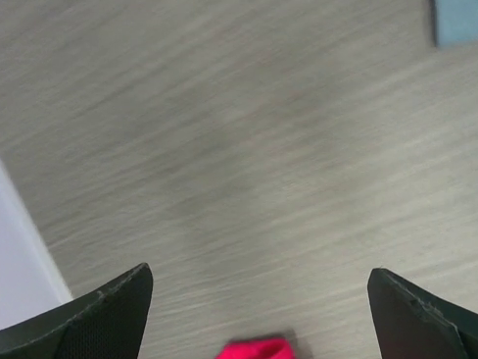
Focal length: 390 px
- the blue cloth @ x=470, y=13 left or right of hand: right
